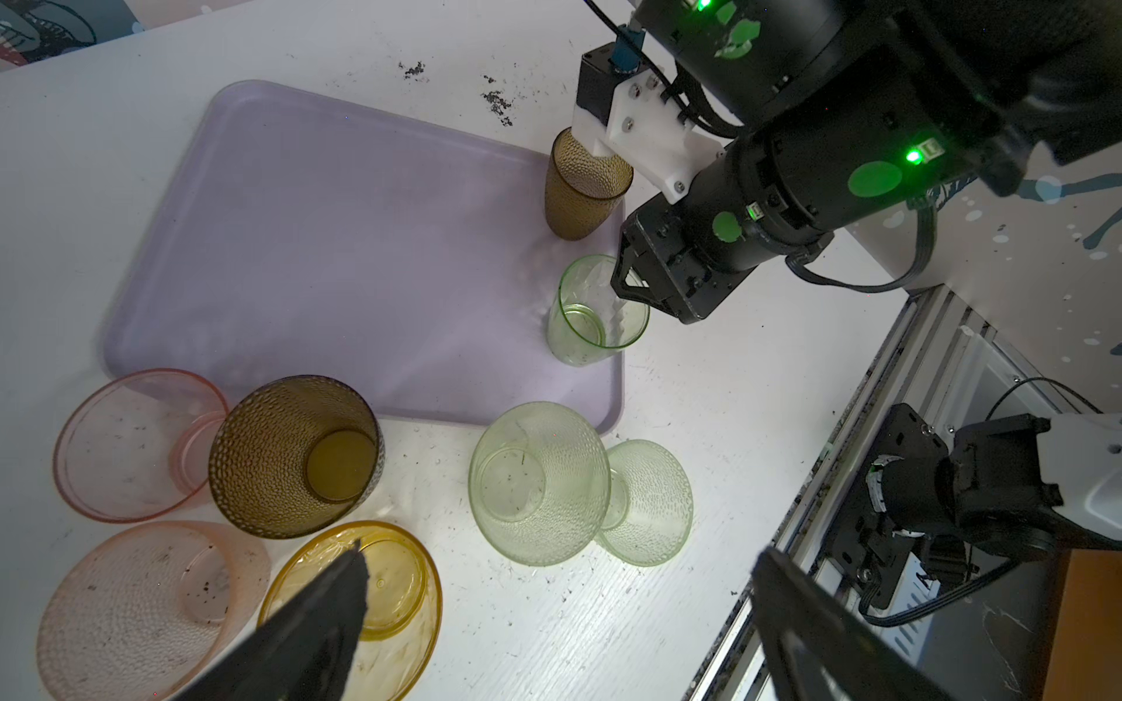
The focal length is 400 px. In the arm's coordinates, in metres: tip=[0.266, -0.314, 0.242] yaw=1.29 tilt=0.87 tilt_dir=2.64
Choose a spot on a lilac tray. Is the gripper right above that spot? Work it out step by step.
Lilac tray: at (333, 254)
Where the gripper would land: (497, 539)
Offset right in the picture ≈ -0.136 m
Offset up in the picture ≈ 0.203 m
Picture right, in the arm's axes = (cos(yaw), sin(yaw)) = (cos(1.29), sin(1.29)) = (0.277, 0.961)
Picture up, in the arm's axes = (-sin(yaw), cos(yaw)) = (-0.961, 0.277)
Move = offset right · picture right + offset up · picture up = -0.136 · (0.277, 0.961) + 0.203 · (-0.961, 0.277) = (-0.233, -0.074) m
Goal = tip + move = (0.266, -0.314) + (-0.233, -0.074) = (0.033, -0.388) m
Distance to move = √((-0.233)² + (-0.074)²) = 0.244 m
Lined up (within 0.02 m)? 0.244 ≥ 0.02, so no
